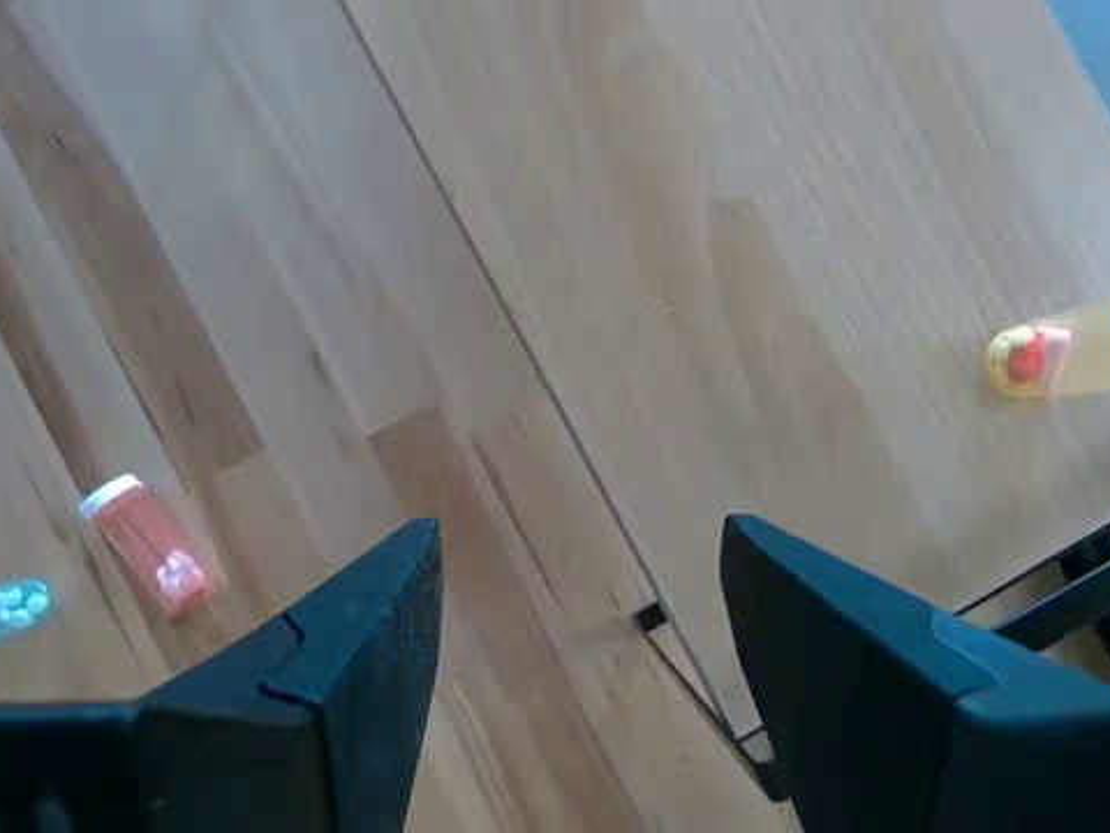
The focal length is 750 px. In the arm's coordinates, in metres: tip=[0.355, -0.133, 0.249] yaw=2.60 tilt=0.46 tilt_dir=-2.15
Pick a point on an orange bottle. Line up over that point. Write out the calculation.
Orange bottle: pixel (121, 507)
Spot straight below the gripper: (538, 511)
Offset right in the picture ≈ -0.197 m
Offset up in the picture ≈ 0.002 m
Picture right, in the arm's axes = (cos(yaw), sin(yaw)) = (cos(2.60), sin(2.60)) = (-0.857, 0.516)
Picture up, in the arm's axes = (-sin(yaw), cos(yaw)) = (-0.516, -0.857)
Move = offset right × picture right + offset up × picture up = -0.197 × (-0.857, 0.516) + 0.002 × (-0.516, -0.857) = (0.168, -0.103) m
New position = tip + move = (0.355, -0.133) + (0.168, -0.103) = (0.523, -0.236) m
Length of the move = √(0.168² + (-0.103)²) = 0.197 m
Lined up to begin with (within 0.02 m)? 0.197 ≥ 0.02, so no
